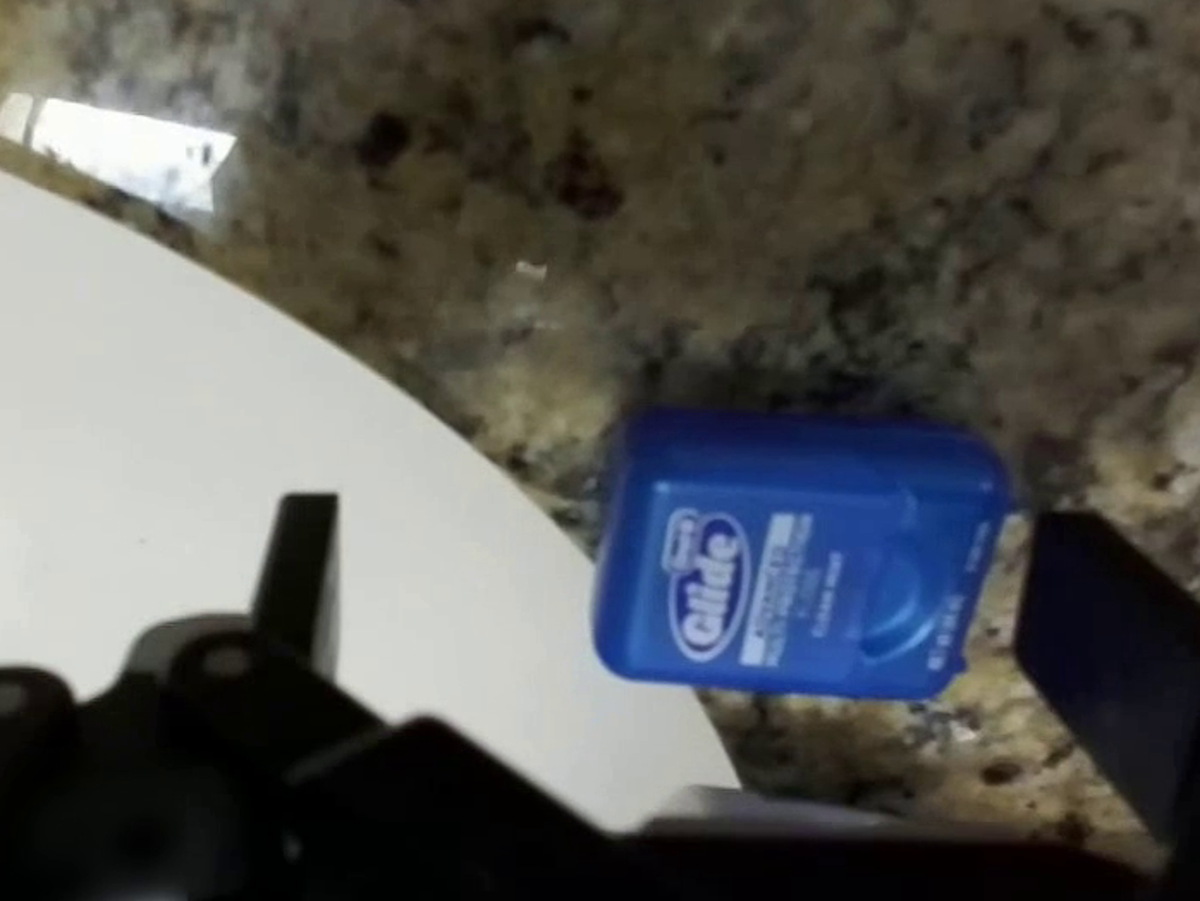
width of the blue box? 5.1 centimeters
